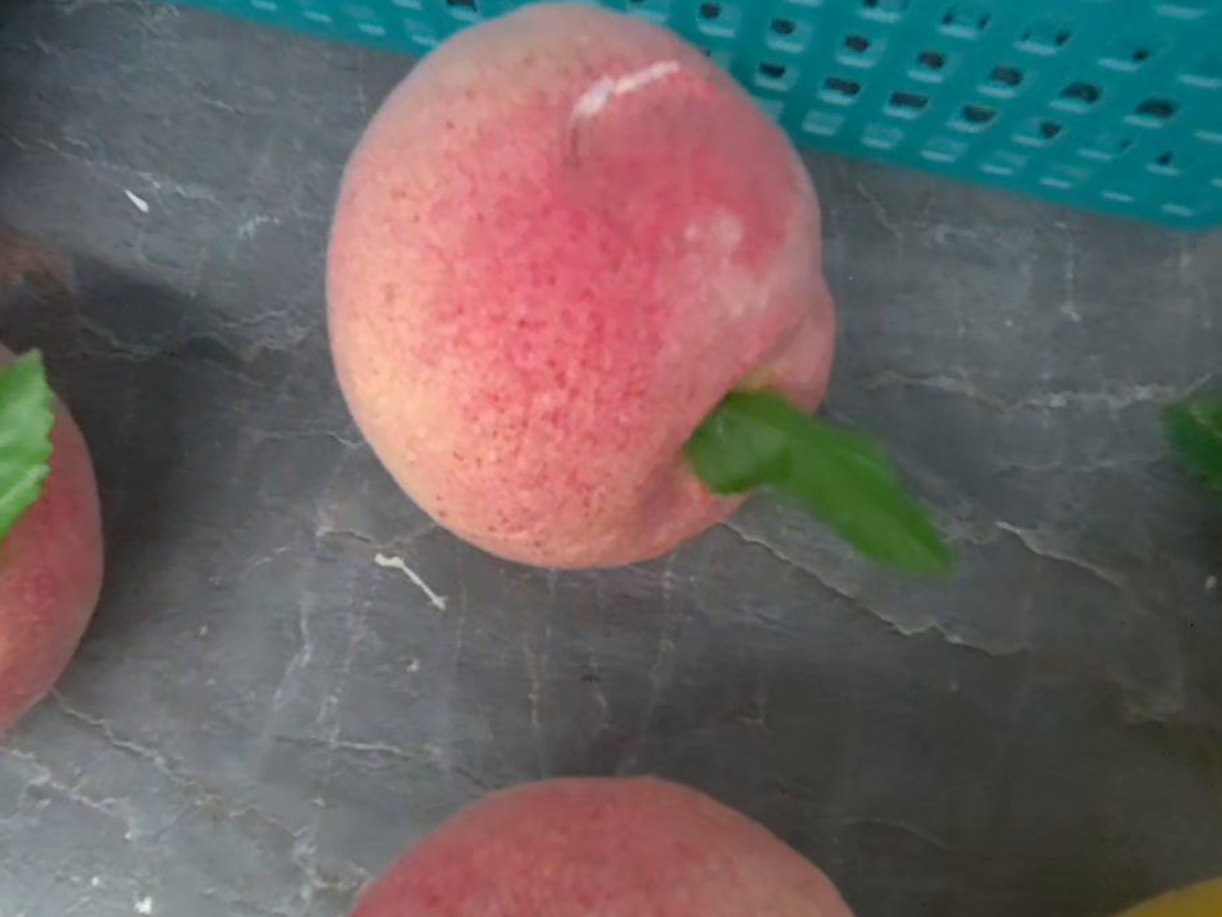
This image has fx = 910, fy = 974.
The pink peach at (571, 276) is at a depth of 10.2 cm.
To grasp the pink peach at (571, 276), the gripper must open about 5.5 cm.
